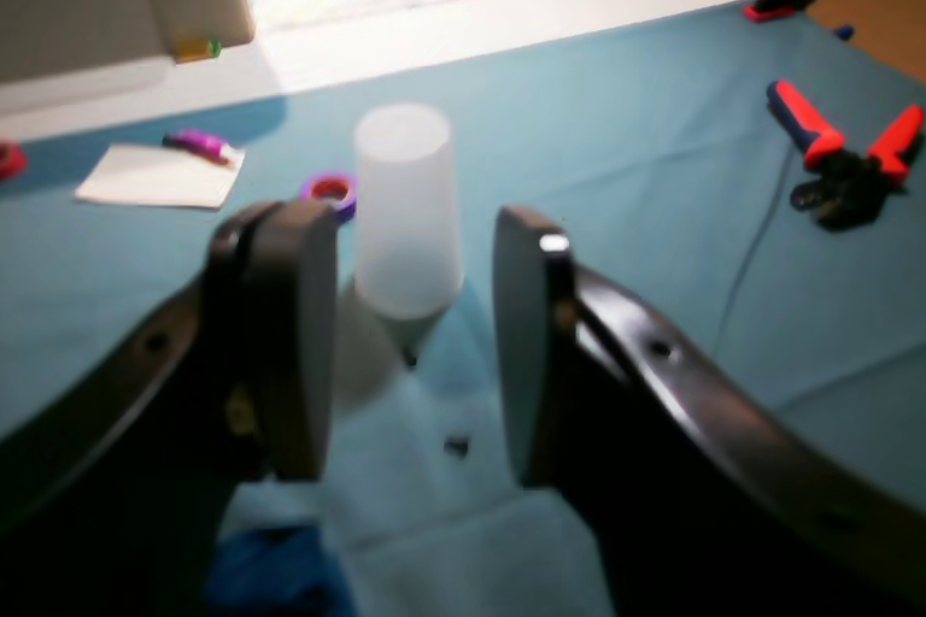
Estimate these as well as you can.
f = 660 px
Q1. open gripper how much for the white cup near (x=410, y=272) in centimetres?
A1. 6.5

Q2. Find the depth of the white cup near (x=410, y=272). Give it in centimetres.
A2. 45.0

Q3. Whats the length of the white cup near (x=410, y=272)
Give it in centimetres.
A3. 14.9

